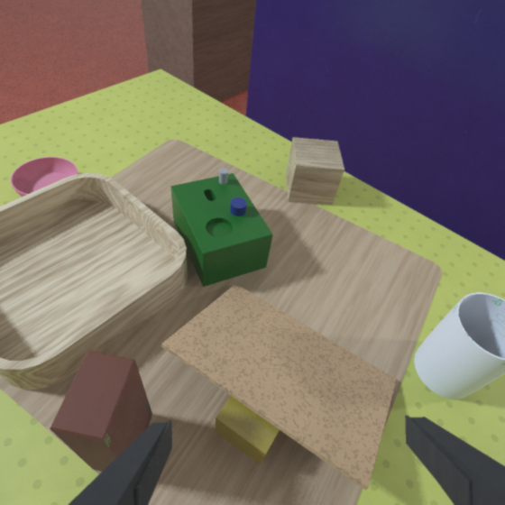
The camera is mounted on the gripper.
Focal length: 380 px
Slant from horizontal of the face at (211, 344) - 20 degrees
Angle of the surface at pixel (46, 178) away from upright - 89 degrees
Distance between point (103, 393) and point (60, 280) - 8.0 in
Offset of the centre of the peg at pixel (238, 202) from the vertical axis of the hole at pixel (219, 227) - 1.2 in
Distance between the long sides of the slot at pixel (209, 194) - 0.4 in
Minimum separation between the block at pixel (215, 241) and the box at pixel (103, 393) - 5.2 in
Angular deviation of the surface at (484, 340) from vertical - 1 degree
